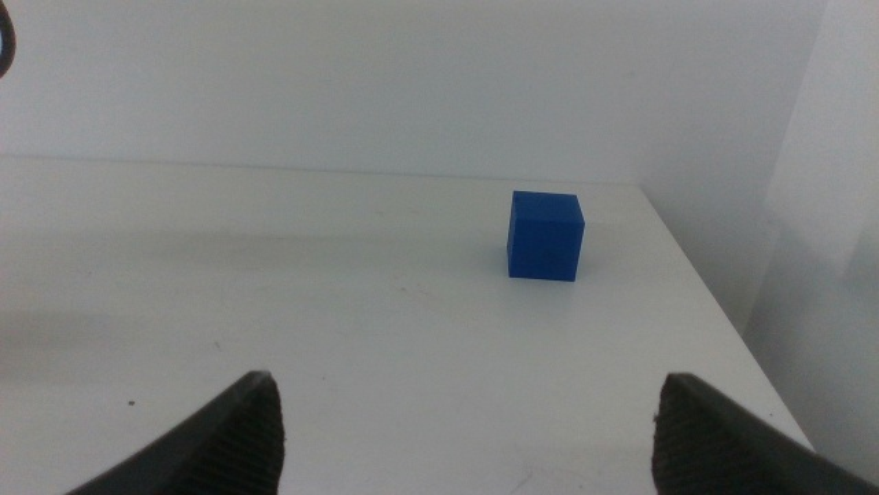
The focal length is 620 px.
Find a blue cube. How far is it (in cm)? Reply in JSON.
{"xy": [545, 235], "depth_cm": 45.1}
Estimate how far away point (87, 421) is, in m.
0.325
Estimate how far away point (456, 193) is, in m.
0.616
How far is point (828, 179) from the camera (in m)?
0.544
